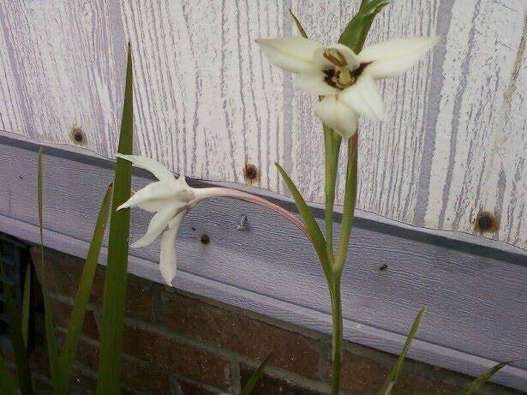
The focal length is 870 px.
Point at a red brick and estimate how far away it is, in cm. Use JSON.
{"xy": [241, 333], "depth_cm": 109.1}
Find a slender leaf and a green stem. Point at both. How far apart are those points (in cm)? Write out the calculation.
Slender leaf: pixel (46, 294), depth ≈ 89.1 cm
Green stem: pixel (347, 206), depth ≈ 65.0 cm
Difference across the image ≈ 30.0 cm
Depth difference = 89.1 − 65.0 = 24.1 cm
Distance = √(difference across the image² + depth difference²) = √(30.0² + 24.1²) = 38.5 cm
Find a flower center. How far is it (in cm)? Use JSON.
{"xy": [340, 70], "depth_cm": 59.6}
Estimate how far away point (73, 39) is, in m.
0.979
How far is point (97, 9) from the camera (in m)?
0.946
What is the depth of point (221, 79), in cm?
91.3
